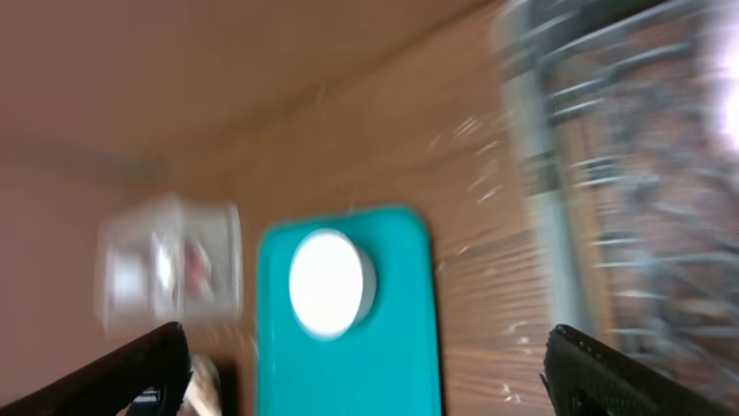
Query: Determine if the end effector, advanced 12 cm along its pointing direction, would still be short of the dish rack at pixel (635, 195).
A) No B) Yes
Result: B
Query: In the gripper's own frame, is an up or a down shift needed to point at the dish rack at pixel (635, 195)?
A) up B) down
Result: B
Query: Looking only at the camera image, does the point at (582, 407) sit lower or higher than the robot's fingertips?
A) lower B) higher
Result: A
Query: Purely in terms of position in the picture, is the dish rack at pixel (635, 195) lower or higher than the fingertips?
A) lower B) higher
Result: B
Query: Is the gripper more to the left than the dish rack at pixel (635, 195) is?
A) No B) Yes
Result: B
